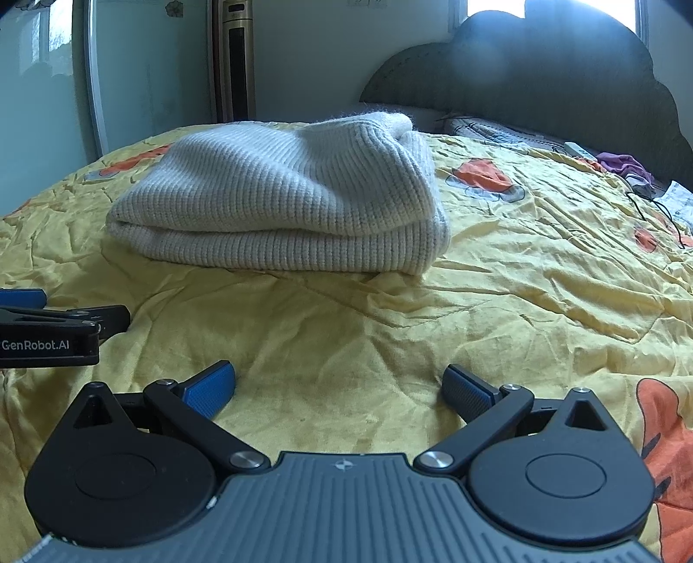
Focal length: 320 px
How far is the bedspread seen at (519, 303) from me, looking through this camera?
Answer:
18.9 cm
From the camera's viewpoint, is the point at (396, 328) closer in than the remote seen at (578, 149)? (Y/N)
Answer:
Y
Find the depth of the point at (489, 259).
Answer:
23.1 cm
Which is more close to camera, the point at (365, 257) or the point at (268, 44)?
Answer:
The point at (365, 257)
